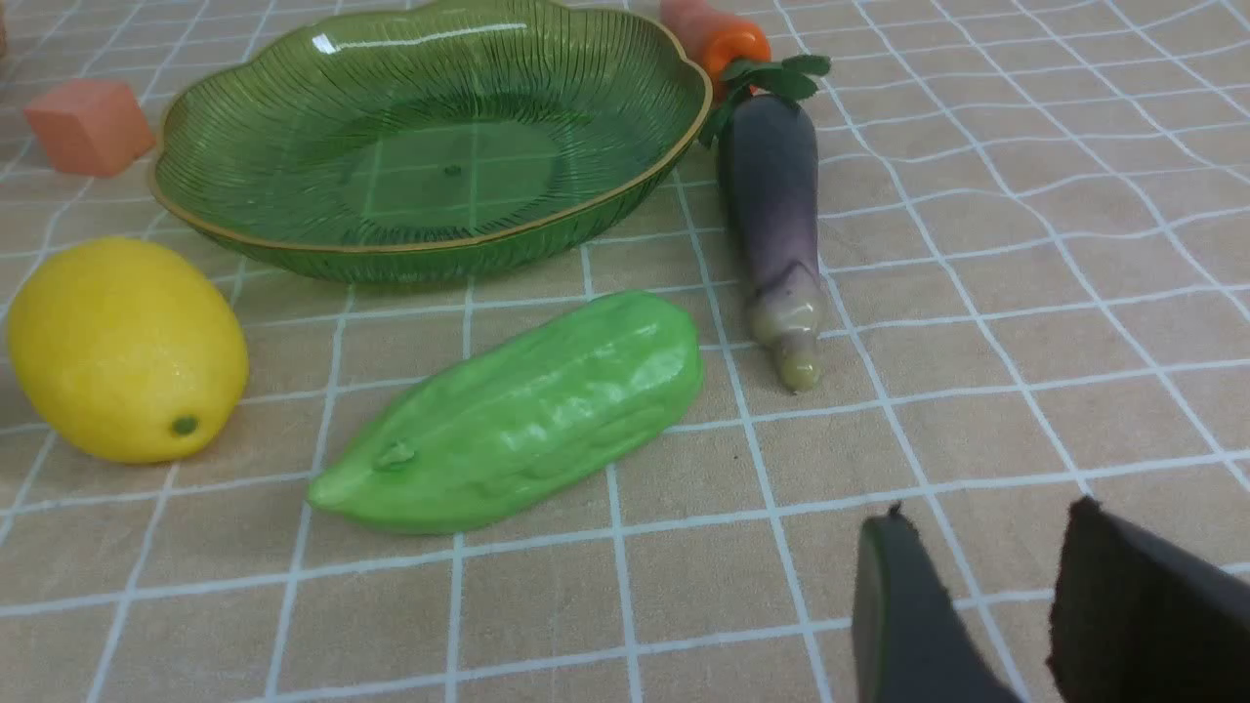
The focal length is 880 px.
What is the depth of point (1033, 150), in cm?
42.7
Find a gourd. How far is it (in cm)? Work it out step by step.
Location: (514, 423)
Edge pixels: (338, 513), (696, 334)
Size in the image = sqrt((696 - 338)^2 + (513 - 334)^2) = 400 px
Physical size ≈ 11.8 cm
Distance from the camera = focal length * physical size / size in the image = 880 * 11.8 / 400 = 26.0 cm
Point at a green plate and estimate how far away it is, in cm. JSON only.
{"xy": [432, 140], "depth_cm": 46.5}
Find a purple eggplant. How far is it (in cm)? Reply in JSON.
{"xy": [766, 154], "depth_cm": 36.8}
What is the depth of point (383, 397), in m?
0.320
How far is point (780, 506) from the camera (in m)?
0.275
